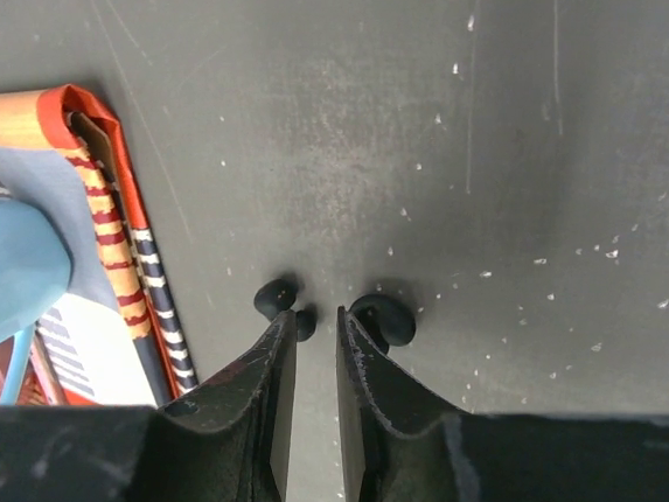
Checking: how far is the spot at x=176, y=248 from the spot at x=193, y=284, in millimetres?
Approximately 18 millimetres.

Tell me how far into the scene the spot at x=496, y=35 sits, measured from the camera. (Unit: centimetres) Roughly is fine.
Approximately 11 centimetres.

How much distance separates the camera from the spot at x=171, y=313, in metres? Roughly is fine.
Approximately 0.22 metres.

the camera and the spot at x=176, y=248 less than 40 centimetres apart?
Yes.

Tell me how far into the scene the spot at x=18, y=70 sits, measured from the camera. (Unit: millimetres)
Approximately 212 millimetres.

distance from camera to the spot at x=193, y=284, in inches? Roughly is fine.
Approximately 8 inches.

